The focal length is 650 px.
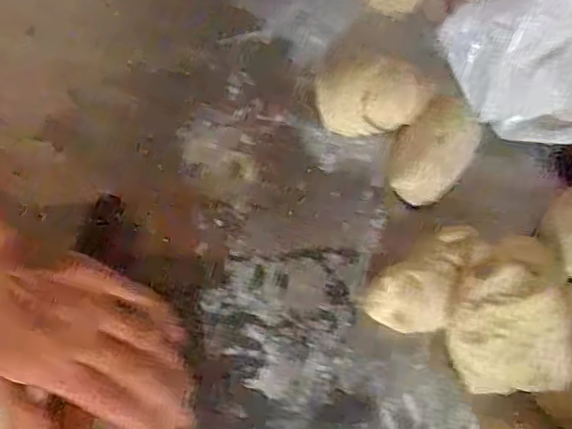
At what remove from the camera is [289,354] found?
43.5 centimetres

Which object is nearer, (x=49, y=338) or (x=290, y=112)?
(x=49, y=338)

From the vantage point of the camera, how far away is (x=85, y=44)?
531mm

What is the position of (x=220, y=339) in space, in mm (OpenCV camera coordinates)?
(-44, 83, 436)

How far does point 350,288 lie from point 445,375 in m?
0.082

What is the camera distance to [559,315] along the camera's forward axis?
1.297ft

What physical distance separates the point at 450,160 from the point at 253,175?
141 millimetres

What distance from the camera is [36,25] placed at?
53.3 cm

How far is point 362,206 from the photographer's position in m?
0.475

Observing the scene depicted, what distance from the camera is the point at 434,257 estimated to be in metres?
0.431

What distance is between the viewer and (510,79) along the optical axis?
0.473 m

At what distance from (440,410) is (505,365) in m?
0.058

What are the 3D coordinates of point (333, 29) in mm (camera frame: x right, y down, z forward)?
(39, -154, 538)

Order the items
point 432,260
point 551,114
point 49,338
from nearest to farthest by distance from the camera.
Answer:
point 49,338, point 432,260, point 551,114

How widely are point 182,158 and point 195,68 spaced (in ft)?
0.271

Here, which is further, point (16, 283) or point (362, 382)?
point (362, 382)

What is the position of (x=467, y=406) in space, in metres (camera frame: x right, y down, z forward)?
(0.115, 0.122, 0.428)

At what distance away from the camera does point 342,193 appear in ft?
1.576

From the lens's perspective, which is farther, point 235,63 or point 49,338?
point 235,63

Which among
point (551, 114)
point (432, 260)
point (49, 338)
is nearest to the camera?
point (49, 338)

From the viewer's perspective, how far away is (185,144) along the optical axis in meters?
0.494

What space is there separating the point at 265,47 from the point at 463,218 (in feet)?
0.662
